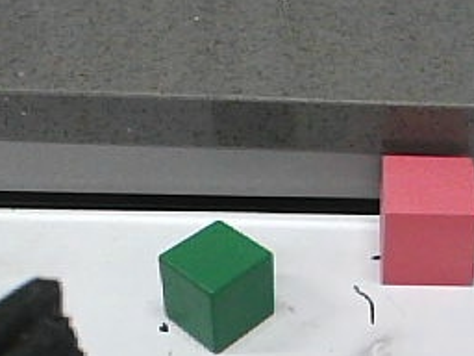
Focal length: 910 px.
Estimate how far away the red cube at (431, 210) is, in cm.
58.3
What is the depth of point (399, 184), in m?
0.569
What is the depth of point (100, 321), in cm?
54.8
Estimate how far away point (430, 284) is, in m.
0.582
